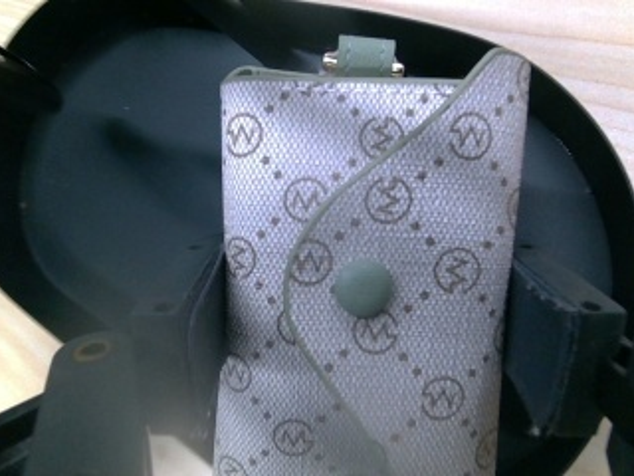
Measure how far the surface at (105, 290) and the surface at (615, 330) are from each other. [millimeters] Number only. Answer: 204
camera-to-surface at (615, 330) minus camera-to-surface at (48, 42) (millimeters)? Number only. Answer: -157
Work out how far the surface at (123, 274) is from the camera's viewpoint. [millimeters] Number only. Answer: 203
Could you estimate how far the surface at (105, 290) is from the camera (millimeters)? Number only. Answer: 207
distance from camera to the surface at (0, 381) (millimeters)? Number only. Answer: 230
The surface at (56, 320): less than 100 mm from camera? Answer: No
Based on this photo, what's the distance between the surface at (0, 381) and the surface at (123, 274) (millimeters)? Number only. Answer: 103
